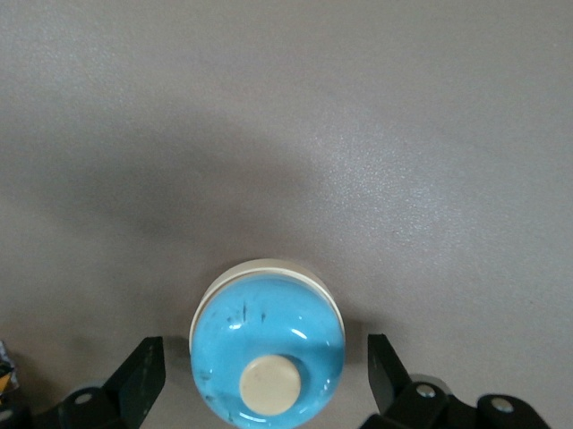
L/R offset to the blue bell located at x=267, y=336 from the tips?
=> 0.3 centimeters right.
